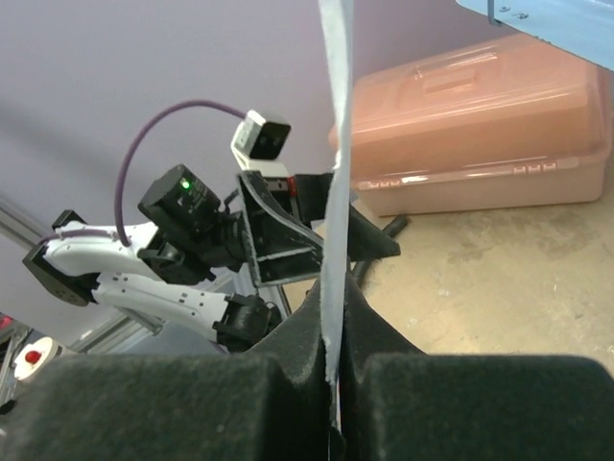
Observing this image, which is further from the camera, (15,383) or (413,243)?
(15,383)

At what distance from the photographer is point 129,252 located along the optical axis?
51.7 cm

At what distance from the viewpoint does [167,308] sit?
2.086 ft

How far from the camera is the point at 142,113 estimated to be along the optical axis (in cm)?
74.7

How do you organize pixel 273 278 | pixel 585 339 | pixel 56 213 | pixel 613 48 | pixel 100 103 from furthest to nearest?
1. pixel 56 213
2. pixel 100 103
3. pixel 585 339
4. pixel 273 278
5. pixel 613 48

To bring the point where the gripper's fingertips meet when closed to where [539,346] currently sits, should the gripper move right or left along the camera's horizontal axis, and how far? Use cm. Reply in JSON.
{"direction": "right", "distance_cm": 29.6}

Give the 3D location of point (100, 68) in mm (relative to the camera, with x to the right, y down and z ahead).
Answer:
(-330, -259, 695)

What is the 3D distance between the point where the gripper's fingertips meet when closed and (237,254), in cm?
29.4

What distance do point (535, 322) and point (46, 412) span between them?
62.1 cm

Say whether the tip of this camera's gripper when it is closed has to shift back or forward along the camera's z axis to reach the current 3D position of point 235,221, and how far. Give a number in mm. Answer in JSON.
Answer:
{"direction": "forward", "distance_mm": 277}

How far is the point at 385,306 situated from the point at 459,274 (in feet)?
0.44

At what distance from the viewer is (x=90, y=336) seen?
1122mm

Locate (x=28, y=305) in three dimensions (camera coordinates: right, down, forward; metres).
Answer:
(-0.664, 0.181, 1.039)

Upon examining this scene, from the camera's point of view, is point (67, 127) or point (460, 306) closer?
point (460, 306)

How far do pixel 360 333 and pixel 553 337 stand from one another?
54.6 centimetres

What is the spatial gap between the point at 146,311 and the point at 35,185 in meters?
0.33

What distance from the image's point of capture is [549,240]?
0.61 m

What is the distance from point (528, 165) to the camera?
22.66 inches

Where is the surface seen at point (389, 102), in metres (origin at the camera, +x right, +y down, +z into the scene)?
(0.138, -0.214, 0.690)

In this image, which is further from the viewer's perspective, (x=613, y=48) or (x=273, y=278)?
(x=273, y=278)

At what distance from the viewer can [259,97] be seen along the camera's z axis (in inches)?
30.93

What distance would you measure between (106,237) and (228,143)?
1.107ft

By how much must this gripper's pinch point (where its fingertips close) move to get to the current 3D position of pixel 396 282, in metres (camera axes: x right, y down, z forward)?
(0.146, 0.073, 0.563)

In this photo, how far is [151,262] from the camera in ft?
1.61

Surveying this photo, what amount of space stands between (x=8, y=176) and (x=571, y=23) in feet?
2.77

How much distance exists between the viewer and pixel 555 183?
0.59 meters

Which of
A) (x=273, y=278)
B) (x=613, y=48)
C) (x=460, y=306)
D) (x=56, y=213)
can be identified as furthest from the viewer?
(x=56, y=213)
